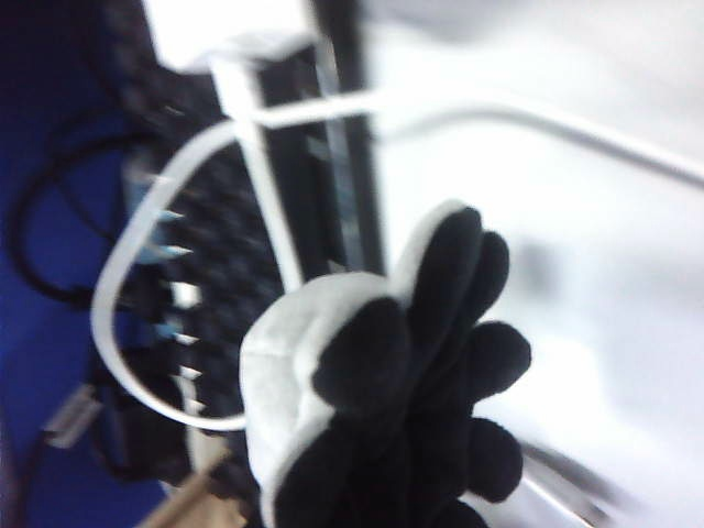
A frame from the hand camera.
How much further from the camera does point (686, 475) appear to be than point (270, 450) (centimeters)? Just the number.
2.4

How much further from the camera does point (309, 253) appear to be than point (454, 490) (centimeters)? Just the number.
8.0

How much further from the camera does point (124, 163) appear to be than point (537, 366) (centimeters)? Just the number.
19.5

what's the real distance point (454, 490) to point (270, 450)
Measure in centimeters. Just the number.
3.9

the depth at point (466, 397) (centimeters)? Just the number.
10.9

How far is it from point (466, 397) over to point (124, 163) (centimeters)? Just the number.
31.9

